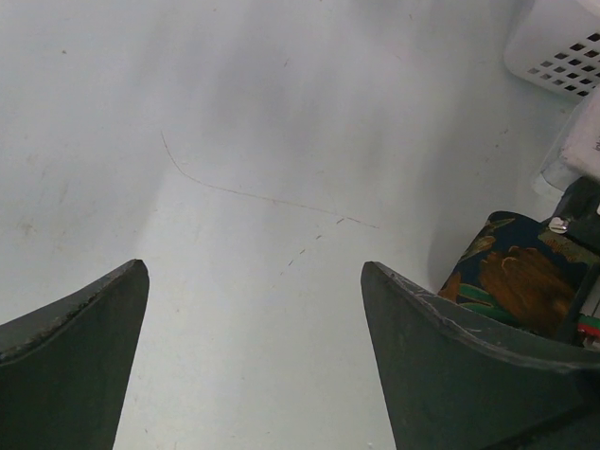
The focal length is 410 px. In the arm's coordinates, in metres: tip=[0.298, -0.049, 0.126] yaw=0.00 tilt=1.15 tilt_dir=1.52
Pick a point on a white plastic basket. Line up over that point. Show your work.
White plastic basket: pixel (581, 40)
Going straight down, the gripper lands at: (232, 297)
Offset right in the image ≈ 0.213 m
Offset up in the image ≈ 0.156 m
Image right, in the arm's axes = (cos(yaw), sin(yaw)) = (cos(0.00), sin(0.00)) = (1.000, 0.000)
Image up, in the arm's axes = (-sin(yaw), cos(yaw)) = (0.000, 1.000)
Move = offset right × image right + offset up × image up = 0.213 × (1.000, 0.000) + 0.156 × (0.000, 1.000) = (0.213, 0.156) m
New position = tip + move = (0.298, -0.049) + (0.213, 0.156) = (0.511, 0.107) m
Length of the move = √(0.213² + 0.156²) = 0.264 m
Lined up to begin with (within 0.02 m)? 0.264 ≥ 0.02, so no
